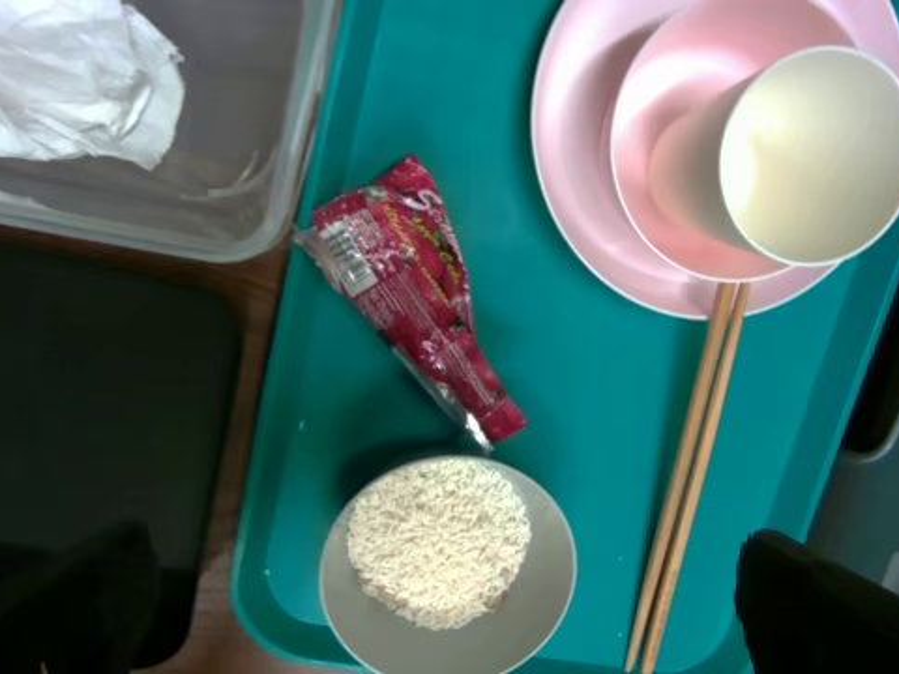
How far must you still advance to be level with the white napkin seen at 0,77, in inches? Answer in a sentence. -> The fingertips would come level with the white napkin seen at 0,77 after a forward move of 7.3 inches.
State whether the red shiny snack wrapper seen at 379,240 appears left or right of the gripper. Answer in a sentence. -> Compared with the jaws, the red shiny snack wrapper seen at 379,240 is off to the left.
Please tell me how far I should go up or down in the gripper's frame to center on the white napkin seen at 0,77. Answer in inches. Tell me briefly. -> Move the gripper 2.4 inches up.
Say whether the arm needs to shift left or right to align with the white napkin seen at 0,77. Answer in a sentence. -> To reach the white napkin seen at 0,77, the hand has to go left.
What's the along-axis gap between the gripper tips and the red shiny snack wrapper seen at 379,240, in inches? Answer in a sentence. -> The forward offset of the red shiny snack wrapper seen at 379,240 from the gripper's fingertips along the gripper's pointing direction is 7.6 inches.
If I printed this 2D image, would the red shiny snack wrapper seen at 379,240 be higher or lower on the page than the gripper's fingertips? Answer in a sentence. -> The red shiny snack wrapper seen at 379,240 is higher in the 2D image.
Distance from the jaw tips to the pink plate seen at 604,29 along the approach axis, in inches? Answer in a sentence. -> In the pointing direction, the distance still to close between the jaws and the pink plate seen at 604,29 is 9.6 inches.
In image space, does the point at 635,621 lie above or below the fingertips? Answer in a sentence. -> In the image, the point at 635,621 is below the fingertips.
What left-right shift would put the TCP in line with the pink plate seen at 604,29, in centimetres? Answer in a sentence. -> For the fingers to line up with the pink plate seen at 604,29, the hand should shift 7.1 centimetres right.
